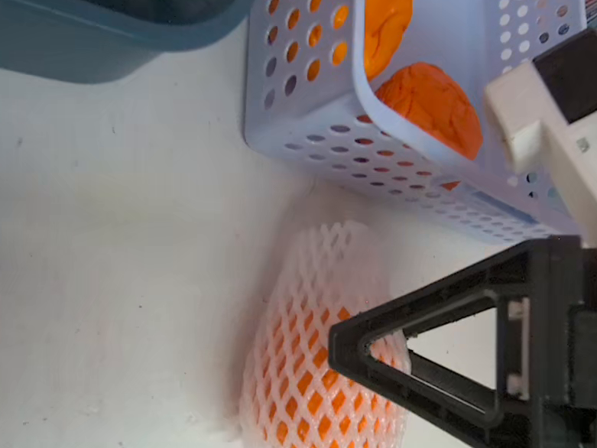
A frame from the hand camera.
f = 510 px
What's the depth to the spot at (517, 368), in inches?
About 6.0 inches.
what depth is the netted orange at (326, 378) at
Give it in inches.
About 7.5 inches.
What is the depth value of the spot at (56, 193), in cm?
About 18.8 centimetres.
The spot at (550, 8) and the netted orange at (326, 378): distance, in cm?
About 34.9 centimetres.
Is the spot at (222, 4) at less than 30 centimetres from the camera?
Yep.
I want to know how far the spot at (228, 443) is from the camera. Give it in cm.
About 21.1 centimetres.
